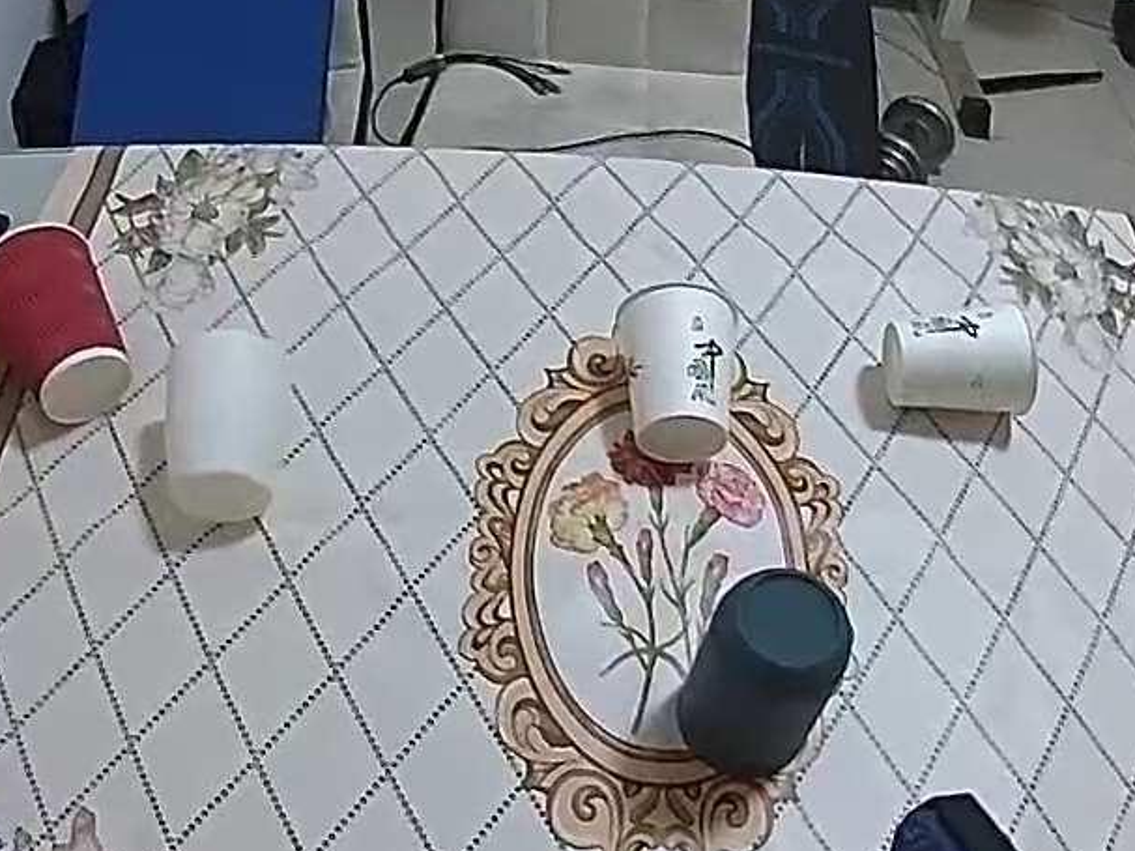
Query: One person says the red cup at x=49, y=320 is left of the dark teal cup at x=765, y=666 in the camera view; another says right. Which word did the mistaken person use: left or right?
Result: right
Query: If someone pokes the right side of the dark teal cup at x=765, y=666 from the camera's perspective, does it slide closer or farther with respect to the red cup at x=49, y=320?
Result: closer
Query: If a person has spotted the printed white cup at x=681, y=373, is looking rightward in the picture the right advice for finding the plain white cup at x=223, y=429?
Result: no
